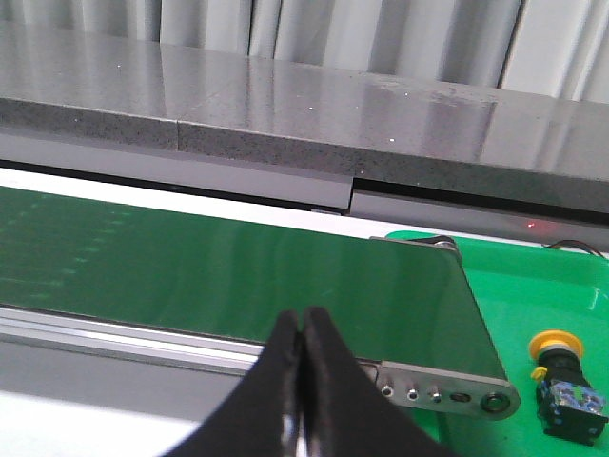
On the horizontal interval spanning the centers of the button at pixel (561,376) and the green conveyor belt at pixel (220,271), which end, left or right, is the button at pixel (561,376) at? Right
From the camera's angle, does the green conveyor belt at pixel (220,271) head right if it's pushed away from the button at pixel (561,376)? No
The green tray at pixel (514,287) never gets reached by a sideways scan starting at the image centre if the scan goes which way, left or right? Left
